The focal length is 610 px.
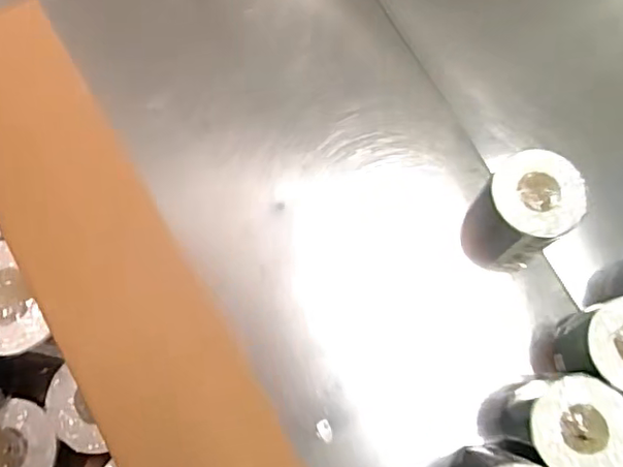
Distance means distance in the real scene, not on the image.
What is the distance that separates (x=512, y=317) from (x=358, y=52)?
0.387 meters

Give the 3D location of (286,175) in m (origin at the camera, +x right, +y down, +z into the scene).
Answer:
(-0.031, -0.071, 0.747)

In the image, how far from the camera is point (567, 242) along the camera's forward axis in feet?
2.515

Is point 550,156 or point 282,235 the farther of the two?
point 282,235

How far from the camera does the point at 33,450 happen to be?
0.556m

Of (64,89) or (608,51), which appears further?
(608,51)

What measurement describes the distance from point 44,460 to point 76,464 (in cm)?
10.1

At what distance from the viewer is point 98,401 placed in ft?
1.211

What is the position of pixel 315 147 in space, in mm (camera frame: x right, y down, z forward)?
(4, -106, 750)

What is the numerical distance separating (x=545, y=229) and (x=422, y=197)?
16.5cm

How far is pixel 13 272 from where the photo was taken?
50.8 cm

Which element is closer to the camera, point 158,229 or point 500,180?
point 158,229

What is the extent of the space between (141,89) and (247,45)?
0.150 m

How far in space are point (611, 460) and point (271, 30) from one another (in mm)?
627

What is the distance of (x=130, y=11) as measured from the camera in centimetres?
84.9

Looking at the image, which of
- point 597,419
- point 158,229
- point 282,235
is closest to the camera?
point 158,229

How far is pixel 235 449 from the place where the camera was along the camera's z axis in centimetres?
35.2

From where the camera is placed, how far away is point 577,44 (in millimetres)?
780

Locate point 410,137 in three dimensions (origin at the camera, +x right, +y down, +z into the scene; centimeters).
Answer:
(11.9, -11.6, 73.9)

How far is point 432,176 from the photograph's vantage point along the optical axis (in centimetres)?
73.0

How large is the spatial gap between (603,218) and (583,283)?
0.279ft

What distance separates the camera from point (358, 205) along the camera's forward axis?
735mm

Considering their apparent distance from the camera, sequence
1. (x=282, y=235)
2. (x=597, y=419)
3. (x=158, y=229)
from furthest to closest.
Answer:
(x=282, y=235) > (x=597, y=419) > (x=158, y=229)
